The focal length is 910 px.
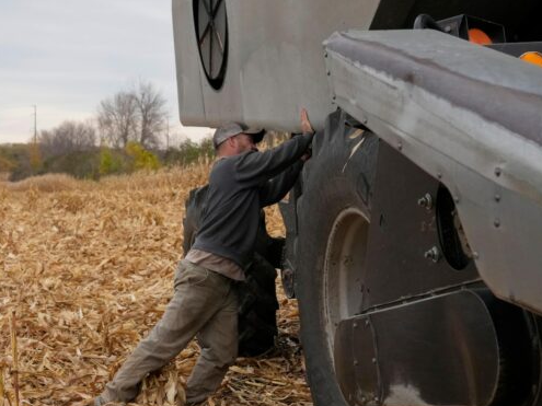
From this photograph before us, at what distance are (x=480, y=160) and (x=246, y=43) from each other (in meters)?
3.05

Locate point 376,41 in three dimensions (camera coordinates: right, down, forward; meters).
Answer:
(0.32, -0.50, 2.82)

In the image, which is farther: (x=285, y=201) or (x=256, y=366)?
(x=256, y=366)

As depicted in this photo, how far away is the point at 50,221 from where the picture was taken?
1422 cm

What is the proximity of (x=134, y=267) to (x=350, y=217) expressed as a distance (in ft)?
20.2

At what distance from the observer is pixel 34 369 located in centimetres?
584

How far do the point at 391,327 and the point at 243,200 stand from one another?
2009 mm

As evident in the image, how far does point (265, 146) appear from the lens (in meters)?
16.8

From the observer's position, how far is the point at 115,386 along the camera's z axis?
493cm

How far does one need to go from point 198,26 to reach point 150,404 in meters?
2.82

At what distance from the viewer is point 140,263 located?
9711 millimetres

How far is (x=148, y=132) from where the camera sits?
5551cm

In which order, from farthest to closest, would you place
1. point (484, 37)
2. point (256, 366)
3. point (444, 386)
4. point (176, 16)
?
point (176, 16) > point (256, 366) > point (484, 37) > point (444, 386)

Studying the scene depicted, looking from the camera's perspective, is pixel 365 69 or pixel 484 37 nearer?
pixel 365 69

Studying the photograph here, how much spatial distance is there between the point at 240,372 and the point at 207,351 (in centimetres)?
67

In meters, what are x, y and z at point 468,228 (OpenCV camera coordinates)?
(0.49, 0.06, 2.26)

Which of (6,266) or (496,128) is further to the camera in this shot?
(6,266)

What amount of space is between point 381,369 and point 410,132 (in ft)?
2.91

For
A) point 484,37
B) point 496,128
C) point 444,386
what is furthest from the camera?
point 484,37

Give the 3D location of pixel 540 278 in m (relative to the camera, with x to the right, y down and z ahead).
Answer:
(0.60, 0.17, 2.04)

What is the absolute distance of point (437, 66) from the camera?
2.48 m

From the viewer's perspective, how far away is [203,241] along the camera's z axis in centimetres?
490

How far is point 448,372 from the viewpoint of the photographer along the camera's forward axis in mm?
2632
